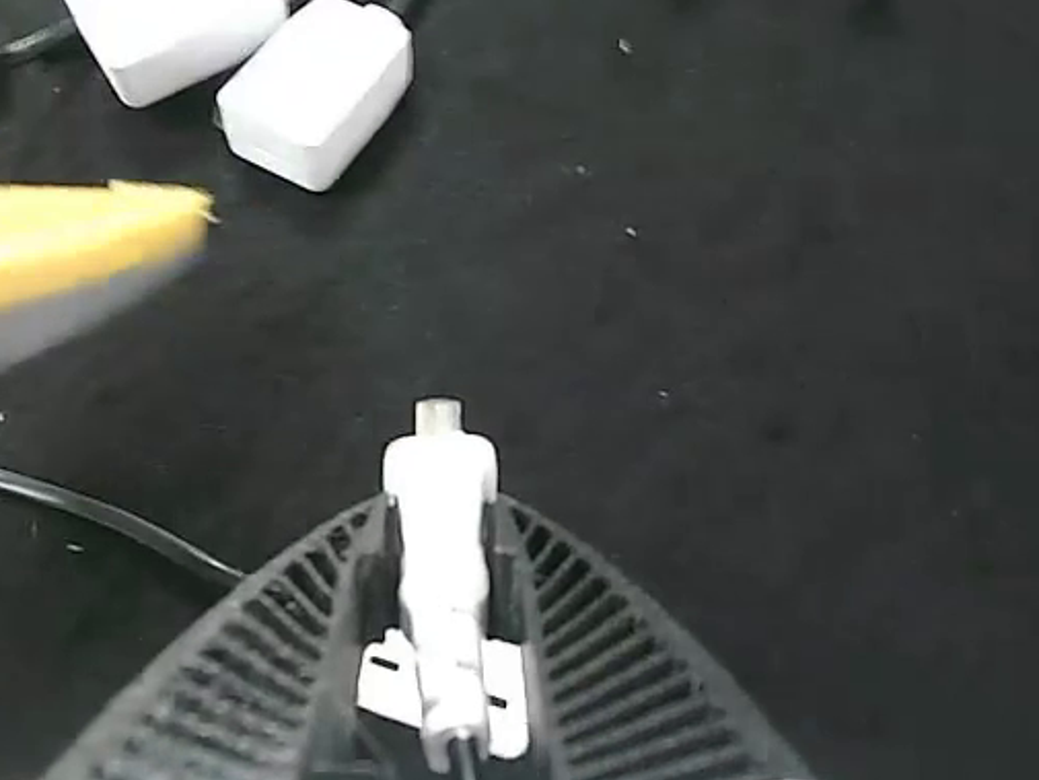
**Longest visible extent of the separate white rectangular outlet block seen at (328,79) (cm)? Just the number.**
5.1

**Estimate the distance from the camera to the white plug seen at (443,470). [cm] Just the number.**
12.9

